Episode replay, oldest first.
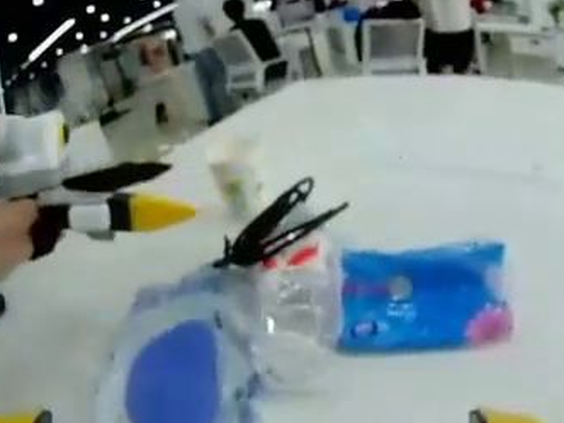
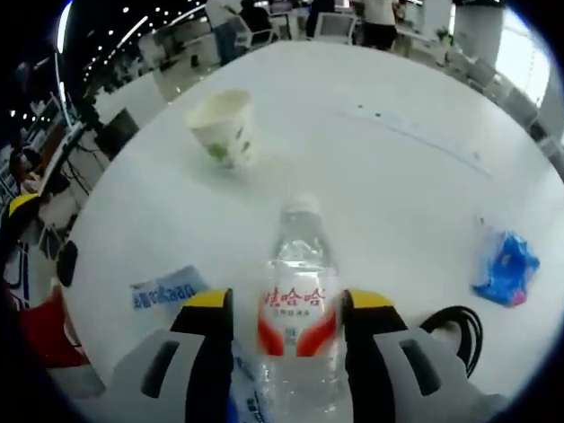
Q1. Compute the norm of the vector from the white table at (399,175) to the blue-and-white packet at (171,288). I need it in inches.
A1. 10.2 inches.

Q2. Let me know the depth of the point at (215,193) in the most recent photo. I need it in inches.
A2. 8.1 inches.

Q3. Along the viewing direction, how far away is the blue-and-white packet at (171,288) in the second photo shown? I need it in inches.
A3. 5.3 inches.

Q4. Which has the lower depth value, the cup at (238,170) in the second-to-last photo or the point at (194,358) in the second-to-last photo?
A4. The point at (194,358) in the second-to-last photo.

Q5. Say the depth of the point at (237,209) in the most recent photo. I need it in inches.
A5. 7.5 inches.

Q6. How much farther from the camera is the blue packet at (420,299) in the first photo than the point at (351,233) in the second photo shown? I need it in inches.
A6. 3.2 inches.

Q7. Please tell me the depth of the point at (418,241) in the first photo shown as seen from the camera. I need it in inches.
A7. 12.6 inches.

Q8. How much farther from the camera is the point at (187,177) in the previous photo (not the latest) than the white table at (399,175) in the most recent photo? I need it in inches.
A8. 16.7 inches.

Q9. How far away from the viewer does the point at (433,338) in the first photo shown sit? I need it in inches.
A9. 8.6 inches.

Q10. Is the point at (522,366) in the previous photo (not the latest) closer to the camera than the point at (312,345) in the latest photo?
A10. Nope.

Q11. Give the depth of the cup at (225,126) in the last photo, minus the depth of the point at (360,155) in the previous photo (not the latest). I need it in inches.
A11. -14.3 inches.

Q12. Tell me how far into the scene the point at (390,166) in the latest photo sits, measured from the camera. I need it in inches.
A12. 7.6 inches.

